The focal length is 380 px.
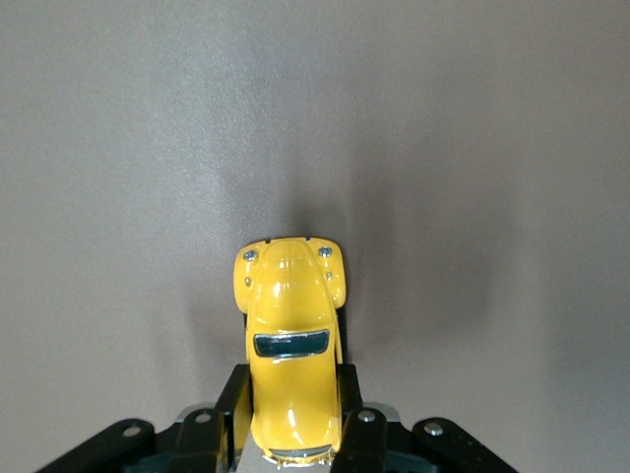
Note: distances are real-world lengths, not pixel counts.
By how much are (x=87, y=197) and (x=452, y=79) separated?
16.7 centimetres

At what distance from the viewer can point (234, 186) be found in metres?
0.168

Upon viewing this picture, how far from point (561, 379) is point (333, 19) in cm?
20.2

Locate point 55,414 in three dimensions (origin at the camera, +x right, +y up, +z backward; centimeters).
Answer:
(-12.8, -8.4, -18.4)

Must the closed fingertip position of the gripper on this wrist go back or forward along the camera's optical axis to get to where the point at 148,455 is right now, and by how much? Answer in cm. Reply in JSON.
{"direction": "back", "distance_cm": 5.8}

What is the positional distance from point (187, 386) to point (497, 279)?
0.158 m

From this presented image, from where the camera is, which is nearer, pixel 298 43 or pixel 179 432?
pixel 179 432

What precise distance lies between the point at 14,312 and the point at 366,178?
0.173m

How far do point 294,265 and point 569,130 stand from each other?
0.136m

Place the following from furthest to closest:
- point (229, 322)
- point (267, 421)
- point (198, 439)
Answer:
1. point (229, 322)
2. point (267, 421)
3. point (198, 439)

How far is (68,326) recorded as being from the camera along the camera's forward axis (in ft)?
0.579

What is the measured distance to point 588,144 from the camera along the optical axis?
6.71 inches

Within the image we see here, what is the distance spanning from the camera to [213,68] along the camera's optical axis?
0.520 feet

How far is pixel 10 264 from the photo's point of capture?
0.559 ft

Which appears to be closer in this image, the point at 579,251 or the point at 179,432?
the point at 179,432

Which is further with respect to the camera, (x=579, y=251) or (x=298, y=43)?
(x=579, y=251)

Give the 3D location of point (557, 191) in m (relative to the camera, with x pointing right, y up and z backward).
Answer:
(0.110, 0.023, -0.174)

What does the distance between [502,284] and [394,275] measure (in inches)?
2.07

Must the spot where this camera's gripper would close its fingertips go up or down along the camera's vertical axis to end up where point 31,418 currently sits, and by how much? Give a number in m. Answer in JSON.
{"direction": "down", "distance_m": 0.024}

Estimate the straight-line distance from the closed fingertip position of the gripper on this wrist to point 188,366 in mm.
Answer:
55

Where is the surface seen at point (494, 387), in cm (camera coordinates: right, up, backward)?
(8.9, -7.4, -19.0)

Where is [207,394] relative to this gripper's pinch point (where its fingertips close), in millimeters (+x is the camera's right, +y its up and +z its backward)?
(-44, -13, -21)

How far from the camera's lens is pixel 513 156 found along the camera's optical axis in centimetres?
17.0

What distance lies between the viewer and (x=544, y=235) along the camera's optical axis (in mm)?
177

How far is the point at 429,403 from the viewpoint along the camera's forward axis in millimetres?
191

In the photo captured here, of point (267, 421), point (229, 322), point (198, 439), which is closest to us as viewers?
point (198, 439)

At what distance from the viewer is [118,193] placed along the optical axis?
0.547 ft
